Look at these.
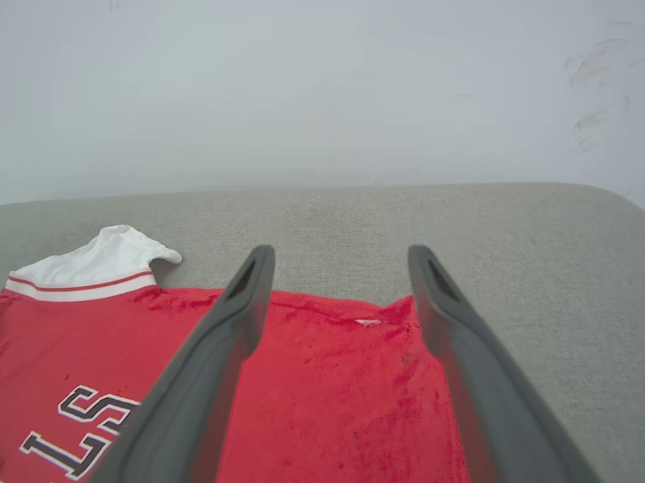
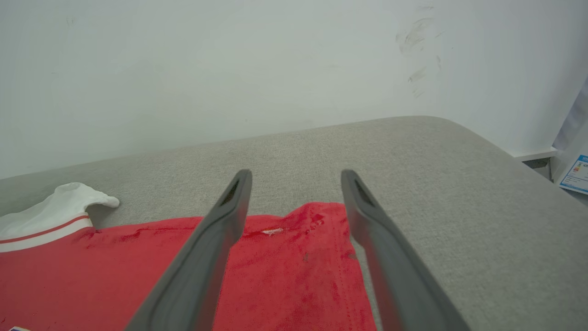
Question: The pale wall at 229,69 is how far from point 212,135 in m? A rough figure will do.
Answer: 0.18 m

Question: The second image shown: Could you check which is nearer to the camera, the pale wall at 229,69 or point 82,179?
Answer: Point 82,179

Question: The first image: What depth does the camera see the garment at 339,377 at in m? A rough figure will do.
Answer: 0.24 m

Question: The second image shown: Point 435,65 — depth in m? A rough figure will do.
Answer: 0.53 m

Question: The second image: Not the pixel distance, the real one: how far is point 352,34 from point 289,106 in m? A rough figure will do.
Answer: 0.21 m

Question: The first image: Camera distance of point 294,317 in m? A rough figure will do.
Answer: 0.29 m

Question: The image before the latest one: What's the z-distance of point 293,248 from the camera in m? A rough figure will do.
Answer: 0.36 m

